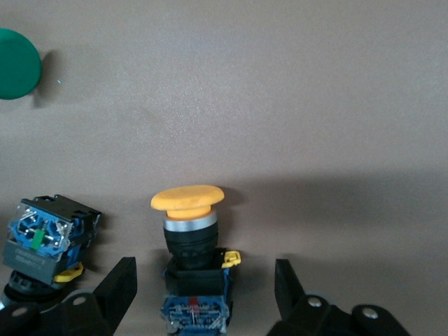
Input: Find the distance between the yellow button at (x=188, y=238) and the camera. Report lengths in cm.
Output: Depth: 13.9 cm.
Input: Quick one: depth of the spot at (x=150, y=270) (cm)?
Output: Its depth is about 16.9 cm.
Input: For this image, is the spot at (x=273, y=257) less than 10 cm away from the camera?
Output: No
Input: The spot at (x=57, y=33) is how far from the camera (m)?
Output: 0.166 m, roughly.
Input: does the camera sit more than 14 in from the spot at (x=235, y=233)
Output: No
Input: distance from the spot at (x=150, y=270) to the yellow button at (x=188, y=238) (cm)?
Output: About 5.0 cm apart.
